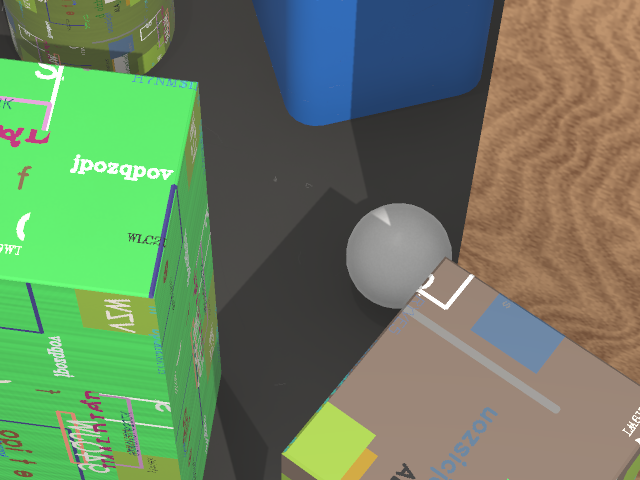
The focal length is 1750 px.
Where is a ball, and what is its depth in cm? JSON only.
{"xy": [395, 252], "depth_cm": 64.6}
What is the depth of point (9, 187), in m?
0.473
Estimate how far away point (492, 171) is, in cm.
47.2
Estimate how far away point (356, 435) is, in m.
0.445
